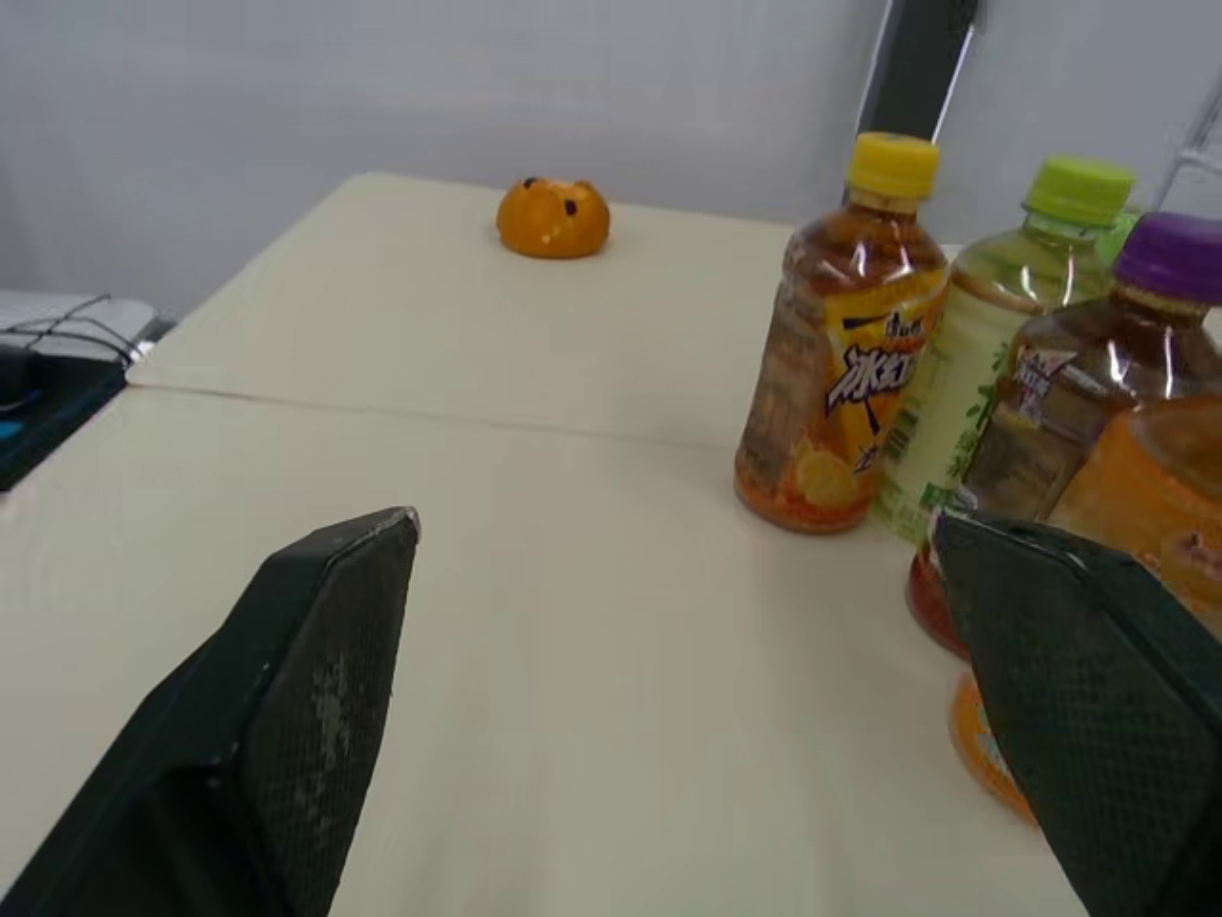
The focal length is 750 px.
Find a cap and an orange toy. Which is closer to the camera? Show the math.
Cap: at (892, 163), depth ≈ 26.5 cm
Orange toy: at (548, 218), depth ≈ 59.6 cm
Comparison: 26.5 < 59.6
Answer: cap
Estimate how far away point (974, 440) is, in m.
0.290
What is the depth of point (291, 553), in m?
0.077
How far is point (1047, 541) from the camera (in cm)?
8.1
